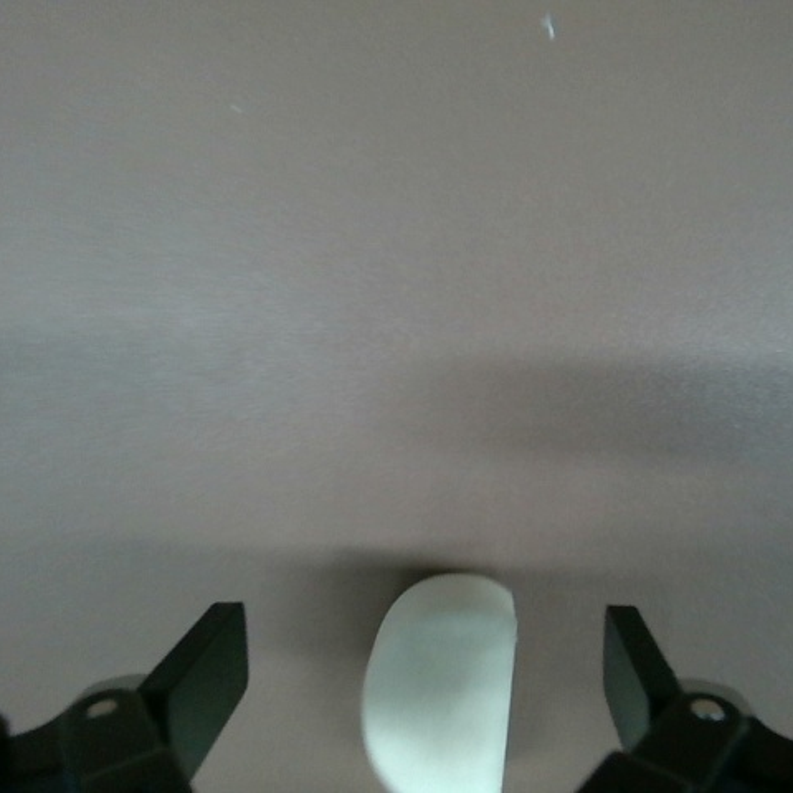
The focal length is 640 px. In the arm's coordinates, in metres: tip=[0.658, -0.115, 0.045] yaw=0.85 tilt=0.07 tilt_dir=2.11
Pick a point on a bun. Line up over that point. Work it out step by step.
Bun: pixel (441, 681)
Going straight down, the gripper lands at: (427, 618)
Gap right in the picture ≈ 0.004 m
Gap up in the picture ≈ -0.014 m
Picture right, in the arm's axes = (cos(yaw), sin(yaw)) = (cos(0.85), sin(0.85)) = (0.660, 0.751)
Picture up, in the arm's axes = (-sin(yaw), cos(yaw)) = (-0.751, 0.660)
Move = gap right × picture right + gap up × picture up = 0.004 × (0.660, 0.751) + (-0.014) × (-0.751, 0.660) = (0.013, -0.006) m
New position = tip + move = (0.658, -0.115) + (0.013, -0.006) = (0.671, -0.121) m
Length of the move = √(0.013² + (-0.006)²) = 0.014 m
Lined up to begin with (within 0.02 m)? 0.014 < 0.02, so yes
